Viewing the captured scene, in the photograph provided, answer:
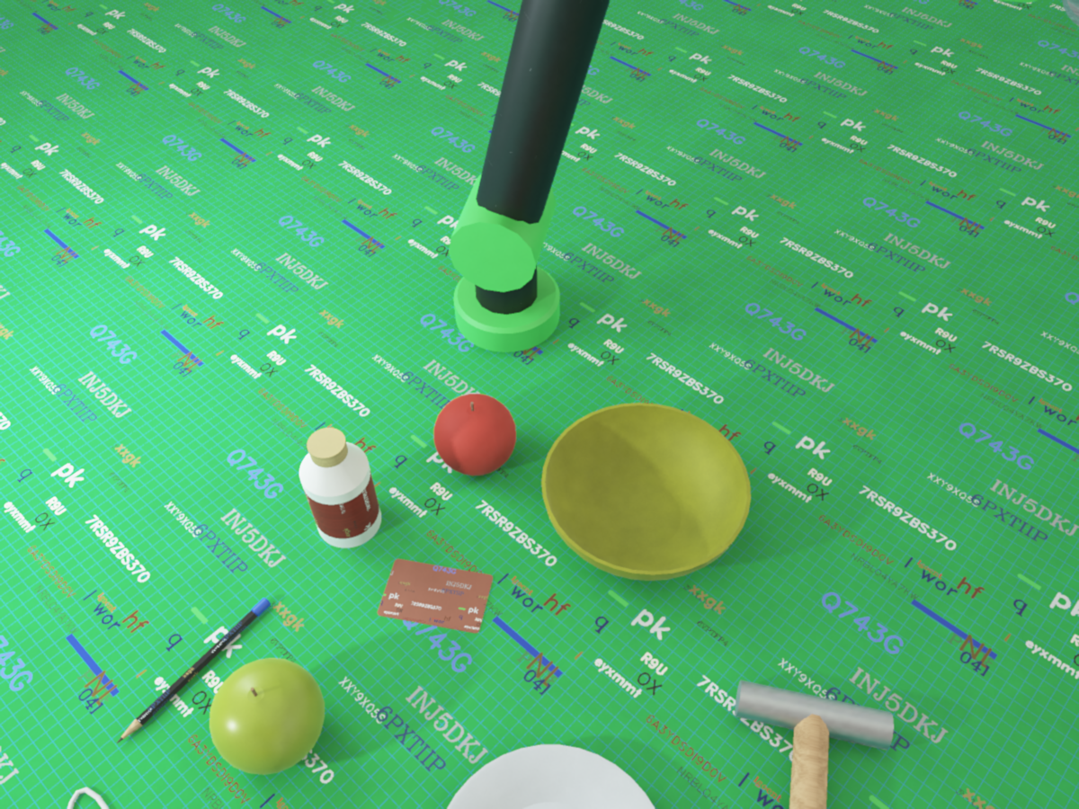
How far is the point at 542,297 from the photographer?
37.28 inches

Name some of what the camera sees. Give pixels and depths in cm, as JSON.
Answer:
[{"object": "card", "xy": [435, 595], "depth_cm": 76.9}, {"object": "pencil", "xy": [197, 667], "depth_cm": 72.3}]

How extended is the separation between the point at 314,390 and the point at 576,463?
0.278 meters

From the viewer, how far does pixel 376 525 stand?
804mm

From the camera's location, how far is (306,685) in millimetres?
659

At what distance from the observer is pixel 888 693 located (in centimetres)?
71.4

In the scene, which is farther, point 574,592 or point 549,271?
point 549,271

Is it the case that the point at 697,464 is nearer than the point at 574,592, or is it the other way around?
the point at 574,592

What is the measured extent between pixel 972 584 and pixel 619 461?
12.31 inches

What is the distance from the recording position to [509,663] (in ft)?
2.399

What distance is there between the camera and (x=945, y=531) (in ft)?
2.645

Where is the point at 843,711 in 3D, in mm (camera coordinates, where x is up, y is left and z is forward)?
(-225, -223, 678)

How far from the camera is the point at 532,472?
2.788 feet

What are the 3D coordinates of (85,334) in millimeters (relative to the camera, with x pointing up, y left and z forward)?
(73, 473, 967)

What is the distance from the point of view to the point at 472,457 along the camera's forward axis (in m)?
0.803

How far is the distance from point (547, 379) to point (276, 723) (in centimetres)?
42.1

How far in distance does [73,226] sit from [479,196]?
1.780ft

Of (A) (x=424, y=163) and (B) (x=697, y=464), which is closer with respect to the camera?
(B) (x=697, y=464)
